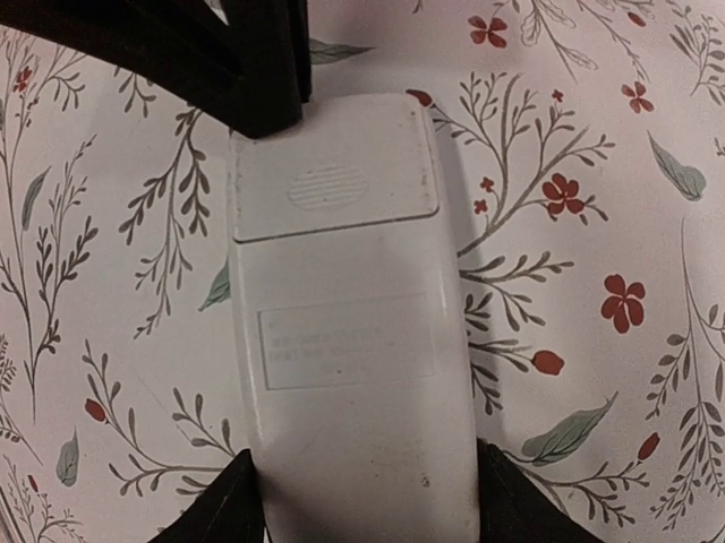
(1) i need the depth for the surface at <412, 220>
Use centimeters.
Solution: 8.4 cm
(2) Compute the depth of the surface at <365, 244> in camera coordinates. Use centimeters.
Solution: 8.4 cm
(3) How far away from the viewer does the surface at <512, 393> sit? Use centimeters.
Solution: 9.5 cm
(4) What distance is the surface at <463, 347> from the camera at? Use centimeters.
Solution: 8.2 cm
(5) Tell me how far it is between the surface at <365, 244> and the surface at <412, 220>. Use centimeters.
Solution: 1.2 cm
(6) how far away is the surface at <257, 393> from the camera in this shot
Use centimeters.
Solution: 8.3 cm
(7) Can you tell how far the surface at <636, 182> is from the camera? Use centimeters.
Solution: 9.5 cm
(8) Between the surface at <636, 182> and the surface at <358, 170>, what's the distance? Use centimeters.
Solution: 8.4 cm
